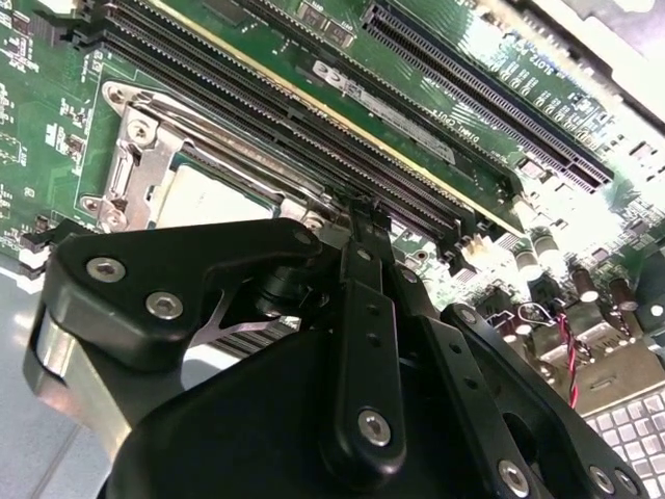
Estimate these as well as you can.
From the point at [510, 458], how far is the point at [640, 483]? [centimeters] 3.6 centimeters
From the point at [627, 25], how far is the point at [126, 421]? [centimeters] 8.6 centimeters
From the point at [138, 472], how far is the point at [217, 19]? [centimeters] 9.5 centimeters
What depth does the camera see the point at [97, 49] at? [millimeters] 121 millimeters
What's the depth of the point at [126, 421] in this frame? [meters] 0.062 meters
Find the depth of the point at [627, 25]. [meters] 0.049 meters
